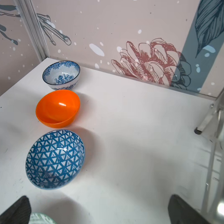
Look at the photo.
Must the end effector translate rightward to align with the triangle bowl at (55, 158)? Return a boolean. False
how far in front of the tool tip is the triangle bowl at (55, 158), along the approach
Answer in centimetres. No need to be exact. 19 cm
